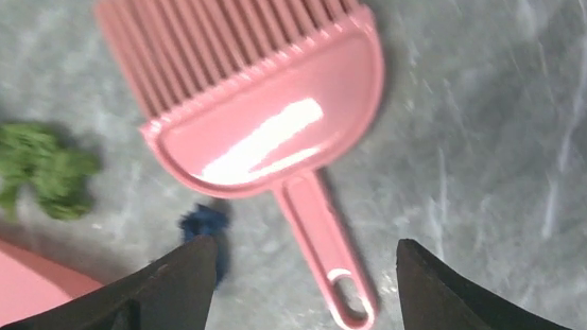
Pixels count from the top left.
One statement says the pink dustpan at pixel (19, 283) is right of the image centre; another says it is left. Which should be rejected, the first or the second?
the first

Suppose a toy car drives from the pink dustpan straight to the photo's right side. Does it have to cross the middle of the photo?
yes

